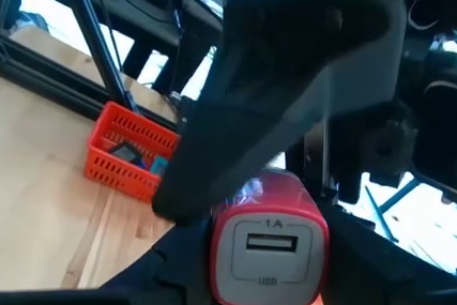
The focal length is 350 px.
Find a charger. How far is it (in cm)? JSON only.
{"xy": [271, 234], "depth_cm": 8.1}
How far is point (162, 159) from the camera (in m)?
0.530
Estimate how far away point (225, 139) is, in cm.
9.1
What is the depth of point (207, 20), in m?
0.776
